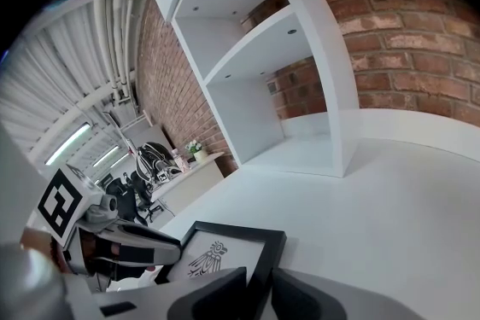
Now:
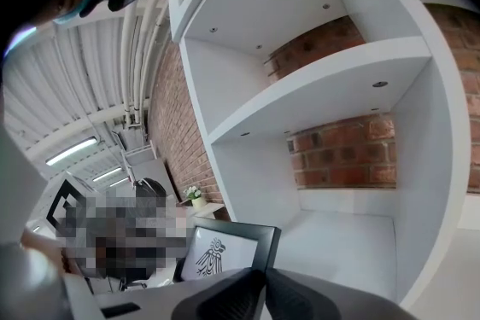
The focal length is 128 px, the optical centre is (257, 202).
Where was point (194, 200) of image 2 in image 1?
[196, 154]
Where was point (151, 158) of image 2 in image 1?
[147, 127]
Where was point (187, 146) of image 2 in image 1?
[182, 105]
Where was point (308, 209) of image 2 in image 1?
[290, 136]
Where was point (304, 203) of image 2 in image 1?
[286, 131]
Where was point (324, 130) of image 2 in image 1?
[298, 70]
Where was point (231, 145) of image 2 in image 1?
[220, 85]
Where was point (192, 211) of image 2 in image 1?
[195, 163]
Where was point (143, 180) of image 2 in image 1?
[146, 144]
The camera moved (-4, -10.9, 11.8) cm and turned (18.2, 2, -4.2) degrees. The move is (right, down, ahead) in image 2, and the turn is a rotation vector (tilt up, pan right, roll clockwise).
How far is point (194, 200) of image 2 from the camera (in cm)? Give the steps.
In image 1: (196, 154)
Lens distortion: too large to triangulate
Depth ≈ 97.3 cm
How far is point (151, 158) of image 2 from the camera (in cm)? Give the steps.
In image 1: (147, 127)
Lens distortion: too large to triangulate
Depth ≈ 205.6 cm
